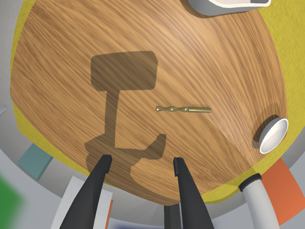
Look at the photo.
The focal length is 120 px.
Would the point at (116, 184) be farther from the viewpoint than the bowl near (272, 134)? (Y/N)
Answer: Y
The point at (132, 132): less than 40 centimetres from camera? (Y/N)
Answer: Y
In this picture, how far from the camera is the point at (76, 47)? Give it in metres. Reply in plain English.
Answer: The distance from the camera to the point at (76, 47) is 0.118 metres.
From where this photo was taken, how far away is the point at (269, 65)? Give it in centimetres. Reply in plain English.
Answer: In camera coordinates, the point at (269, 65) has a depth of 11.4 centimetres.
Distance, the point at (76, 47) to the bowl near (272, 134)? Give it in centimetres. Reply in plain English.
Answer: The distance separating the point at (76, 47) and the bowl near (272, 134) is roughly 39.1 centimetres.
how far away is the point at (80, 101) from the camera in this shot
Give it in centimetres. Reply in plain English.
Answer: In this image, the depth of the point at (80, 101) is roughly 15.6 centimetres.
